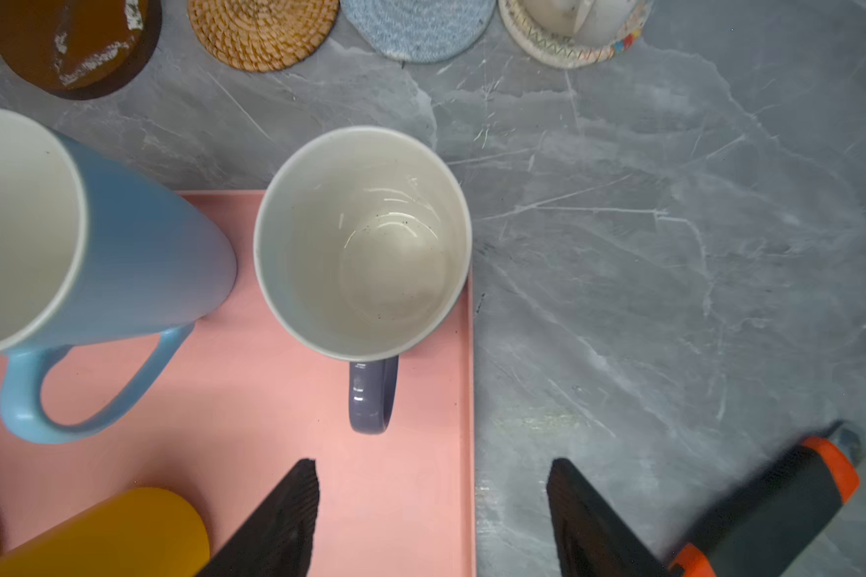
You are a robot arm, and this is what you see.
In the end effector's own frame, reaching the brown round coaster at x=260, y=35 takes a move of five inches left, five inches up and nine inches forward.
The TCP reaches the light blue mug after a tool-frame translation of five inches left, two inches up and two inches forward.
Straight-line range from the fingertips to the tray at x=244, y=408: seven inches.
